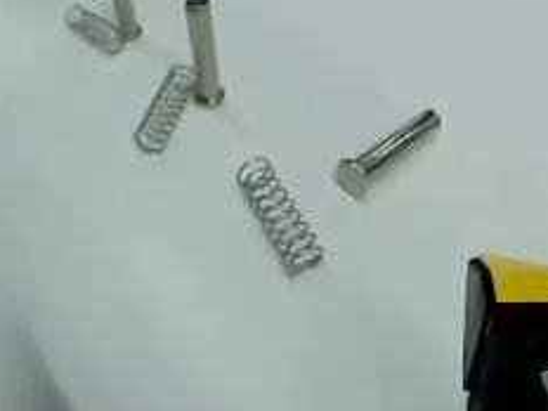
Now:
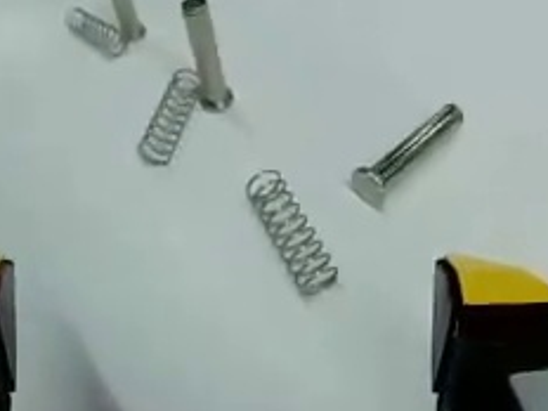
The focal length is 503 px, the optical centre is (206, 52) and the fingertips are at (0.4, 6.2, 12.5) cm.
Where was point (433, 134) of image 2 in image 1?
[412, 135]
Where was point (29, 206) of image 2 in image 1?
[19, 195]
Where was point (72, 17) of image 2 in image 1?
[72, 13]
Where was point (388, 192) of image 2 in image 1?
[370, 185]
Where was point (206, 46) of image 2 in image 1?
[205, 43]
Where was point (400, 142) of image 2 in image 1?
[382, 139]
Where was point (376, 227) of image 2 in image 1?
[358, 217]
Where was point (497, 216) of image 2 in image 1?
[471, 211]
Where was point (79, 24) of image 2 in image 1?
[78, 21]
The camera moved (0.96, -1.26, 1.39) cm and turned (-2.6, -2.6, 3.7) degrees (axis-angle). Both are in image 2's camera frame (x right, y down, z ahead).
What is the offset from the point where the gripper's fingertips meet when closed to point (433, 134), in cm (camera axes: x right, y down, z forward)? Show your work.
Same point in image 1: (412, 135)
Lens distortion: large, but it has little effect on this depth
With the camera's turn undone = (412, 135) rotated by (2.6, 2.6, -3.7) degrees = (442, 99)
Shift in y = 99 − 134 = -35 px
Pixels from centre = 99 − 52 = 47 px
Depth = (focal length × move down − pixels from centre × move ahead) / shift = (503 × (-1.26) − 47 × 1.39) / (-35) = (-633.78 − 65.33) / (-35) = -699.11 / (-35) = 20.0 cm
Right of the camera ≈ 9.8 cm
Down from the camera ≈ 3.6 cm
Offset = (right, down, depth) − fingertips = (9.8, 3.6, 20.0) − (0.4, 6.2, 12.5) = (9.4, -2.6, 7.5) cm
Would the fingertips close on that exact spot? no
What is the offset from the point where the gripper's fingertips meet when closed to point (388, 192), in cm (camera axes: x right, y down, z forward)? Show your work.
Same point in image 1: (370, 185)
Lens distortion: large, but it has little effect on this depth
With the camera's turn undone = (370, 185) rotated by (2.6, 2.6, -3.7) degrees = (401, 151)
Shift in y = 151 − 192 = -41 px
Pixels from centre = 151 − 52 = 99 px
Depth = (focal length × move down − pixels from centre × move ahead) / shift = (503 × (-1.26) − 99 × 1.39) / (-41) = (-633.78 − 137.61) / (-41) = -771.39 / (-41) = 18.8 cm
Right of the camera ≈ 7.4 cm
Down from the camera ≈ 5.7 cm
Offset = (right, down, depth) − fingertips = (7.4, 5.7, 18.8) − (0.4, 6.2, 12.5) = (7.0, -0.5, 6.3) cm
Would the fingertips close on that exact spot? no
